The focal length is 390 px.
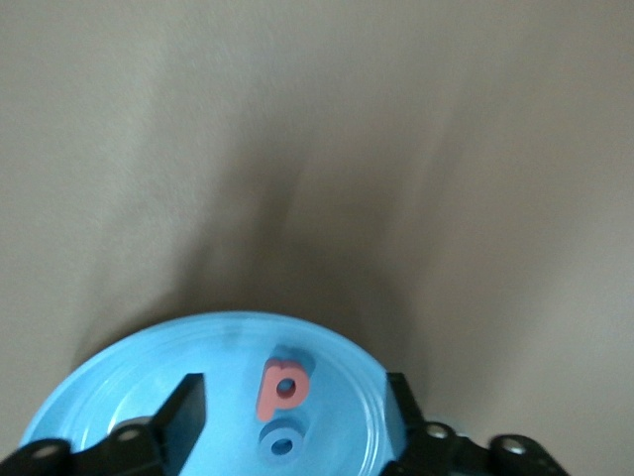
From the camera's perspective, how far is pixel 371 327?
216 mm

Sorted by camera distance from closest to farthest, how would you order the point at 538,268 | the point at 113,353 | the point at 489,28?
the point at 113,353
the point at 489,28
the point at 538,268

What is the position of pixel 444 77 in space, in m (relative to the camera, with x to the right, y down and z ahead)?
(0.063, -0.083, 0.192)

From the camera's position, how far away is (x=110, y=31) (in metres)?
0.162

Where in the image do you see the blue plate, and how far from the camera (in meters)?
(130, 368), 0.182 meters

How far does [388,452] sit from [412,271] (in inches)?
4.12

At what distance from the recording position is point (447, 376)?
0.761 ft

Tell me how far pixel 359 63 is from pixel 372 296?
0.119 metres

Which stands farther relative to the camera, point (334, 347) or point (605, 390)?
point (605, 390)

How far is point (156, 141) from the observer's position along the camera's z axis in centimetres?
17.5

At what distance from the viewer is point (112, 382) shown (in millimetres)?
182

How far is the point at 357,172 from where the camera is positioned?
0.640 feet

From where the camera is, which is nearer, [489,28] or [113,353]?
[113,353]

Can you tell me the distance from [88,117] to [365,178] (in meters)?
0.130

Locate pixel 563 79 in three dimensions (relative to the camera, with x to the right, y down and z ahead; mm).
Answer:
(130, -87, 204)

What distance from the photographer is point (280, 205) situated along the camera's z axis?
192 millimetres

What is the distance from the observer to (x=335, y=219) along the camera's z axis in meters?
0.198

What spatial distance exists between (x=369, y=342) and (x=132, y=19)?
195mm
